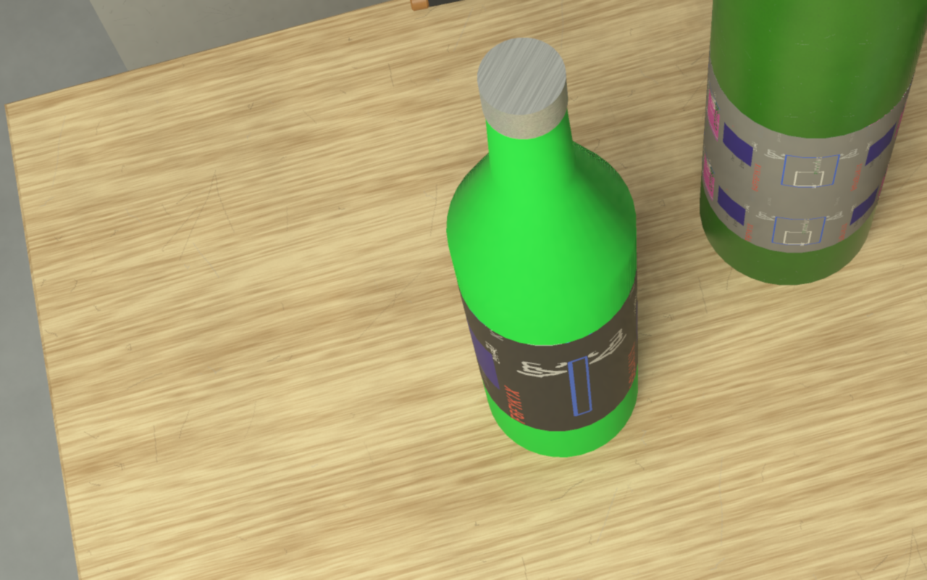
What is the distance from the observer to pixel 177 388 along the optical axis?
0.862 meters

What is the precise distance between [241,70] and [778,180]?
1.078 ft

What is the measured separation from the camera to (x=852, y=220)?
31.46 inches

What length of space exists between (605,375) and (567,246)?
12.1cm

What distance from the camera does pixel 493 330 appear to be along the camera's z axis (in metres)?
0.694

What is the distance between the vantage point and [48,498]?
66.53 inches

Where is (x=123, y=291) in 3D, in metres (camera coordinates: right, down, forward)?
(-0.179, 0.001, 0.887)

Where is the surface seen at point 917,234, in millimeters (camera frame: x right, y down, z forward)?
(230, -28, 855)

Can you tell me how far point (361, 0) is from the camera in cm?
148.2

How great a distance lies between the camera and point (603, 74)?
0.910 metres

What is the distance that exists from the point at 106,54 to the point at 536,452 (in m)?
1.202

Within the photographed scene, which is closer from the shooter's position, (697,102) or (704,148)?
(704,148)

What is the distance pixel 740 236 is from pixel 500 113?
0.285 meters

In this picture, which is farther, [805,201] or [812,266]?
[812,266]

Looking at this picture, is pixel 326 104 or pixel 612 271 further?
pixel 326 104

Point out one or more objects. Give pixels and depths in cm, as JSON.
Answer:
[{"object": "bottle", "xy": [546, 263], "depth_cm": 64.0}]

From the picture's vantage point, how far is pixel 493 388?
77.6 cm

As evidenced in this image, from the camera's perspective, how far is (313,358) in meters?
0.861
